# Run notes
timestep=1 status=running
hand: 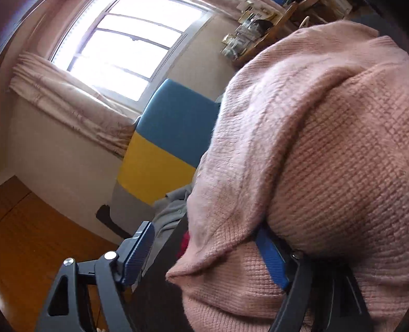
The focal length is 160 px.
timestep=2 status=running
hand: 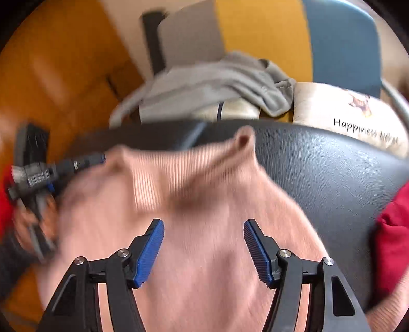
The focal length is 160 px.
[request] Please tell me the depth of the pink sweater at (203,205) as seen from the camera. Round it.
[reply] 17 centimetres
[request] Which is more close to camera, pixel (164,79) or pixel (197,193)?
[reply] pixel (197,193)
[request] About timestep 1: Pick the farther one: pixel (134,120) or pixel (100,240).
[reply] pixel (100,240)
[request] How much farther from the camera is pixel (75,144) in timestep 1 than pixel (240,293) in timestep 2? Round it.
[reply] 93 centimetres
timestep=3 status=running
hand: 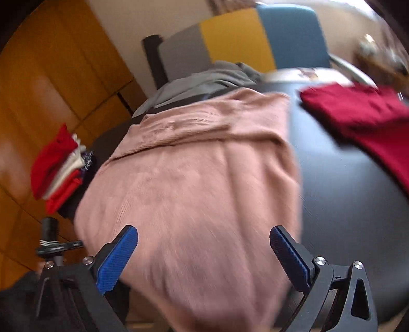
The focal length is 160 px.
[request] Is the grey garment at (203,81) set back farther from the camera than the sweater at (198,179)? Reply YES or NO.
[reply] YES
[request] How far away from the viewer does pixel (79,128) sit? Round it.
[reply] 92 centimetres
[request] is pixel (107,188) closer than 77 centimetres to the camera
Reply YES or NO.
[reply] YES
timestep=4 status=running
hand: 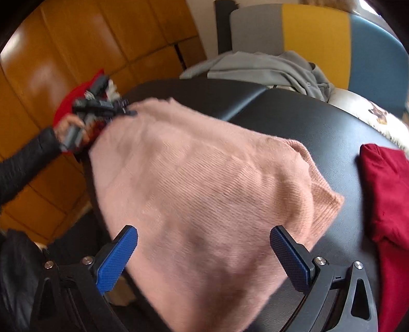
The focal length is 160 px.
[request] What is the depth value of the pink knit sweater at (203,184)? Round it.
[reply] 19 centimetres
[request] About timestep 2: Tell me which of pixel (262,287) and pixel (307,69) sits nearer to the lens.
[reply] pixel (262,287)
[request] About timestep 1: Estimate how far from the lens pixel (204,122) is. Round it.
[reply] 94 centimetres
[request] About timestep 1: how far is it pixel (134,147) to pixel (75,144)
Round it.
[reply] 65 centimetres
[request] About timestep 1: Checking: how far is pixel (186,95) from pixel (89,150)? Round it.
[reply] 91 centimetres
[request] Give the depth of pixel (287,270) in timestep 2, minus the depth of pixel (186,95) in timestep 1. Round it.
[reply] -87 centimetres
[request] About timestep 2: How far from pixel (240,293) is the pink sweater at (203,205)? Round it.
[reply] 10 centimetres
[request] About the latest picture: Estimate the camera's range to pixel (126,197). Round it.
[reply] 23 centimetres
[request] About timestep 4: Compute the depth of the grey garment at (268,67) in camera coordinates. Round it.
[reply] 60 centimetres
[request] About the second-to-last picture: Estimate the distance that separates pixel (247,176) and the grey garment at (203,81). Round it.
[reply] 75 centimetres
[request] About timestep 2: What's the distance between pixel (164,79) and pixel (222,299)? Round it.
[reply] 79 centimetres
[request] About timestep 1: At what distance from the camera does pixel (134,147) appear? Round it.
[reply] 97 centimetres
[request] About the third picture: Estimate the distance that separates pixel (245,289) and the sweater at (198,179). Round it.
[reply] 17 centimetres
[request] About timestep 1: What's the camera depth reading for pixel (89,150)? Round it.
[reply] 107 centimetres
